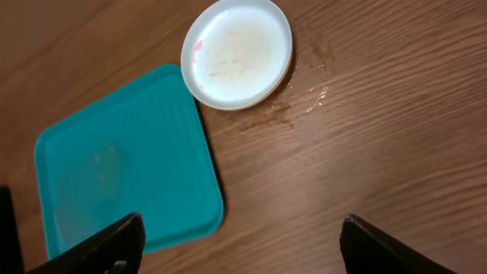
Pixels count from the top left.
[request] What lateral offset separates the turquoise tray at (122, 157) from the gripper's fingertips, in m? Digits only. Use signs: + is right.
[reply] -0.229
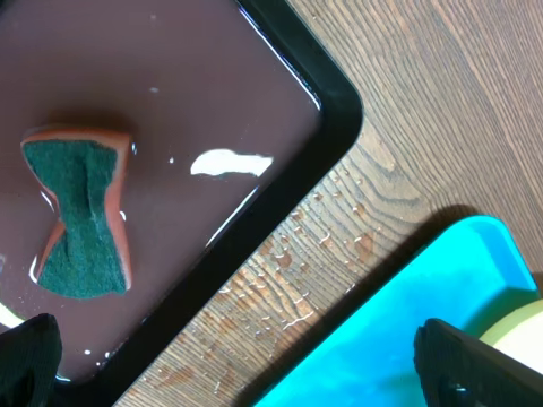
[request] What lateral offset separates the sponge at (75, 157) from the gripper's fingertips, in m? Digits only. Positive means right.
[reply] -0.082
